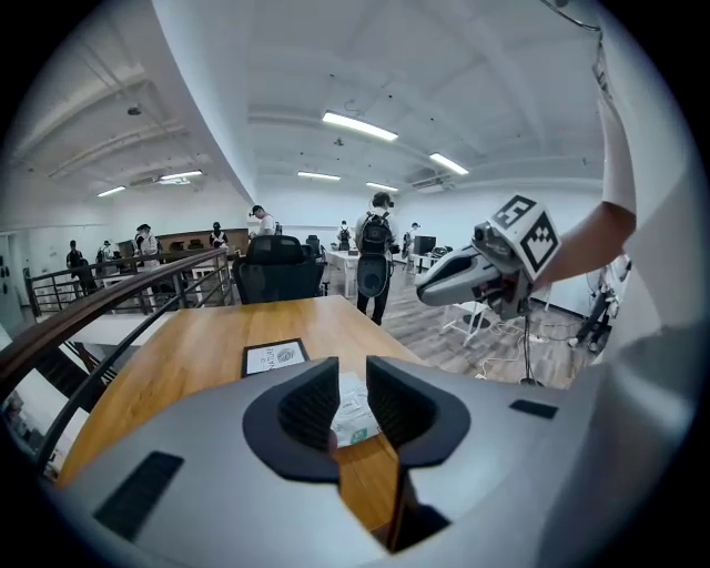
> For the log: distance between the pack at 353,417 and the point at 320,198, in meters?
6.23 m
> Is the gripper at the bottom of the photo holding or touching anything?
It doesn't appear to be gripping anything, though a pale packet lies on the table just beyond its jaws.
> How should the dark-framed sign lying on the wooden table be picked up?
Grip it gently by the edges of its frame so the printed face isn't pressed or scratched.
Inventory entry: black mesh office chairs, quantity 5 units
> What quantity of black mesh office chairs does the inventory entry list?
The entry lists 5 units.
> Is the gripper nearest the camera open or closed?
It is open, with a gap between its two black jaws.
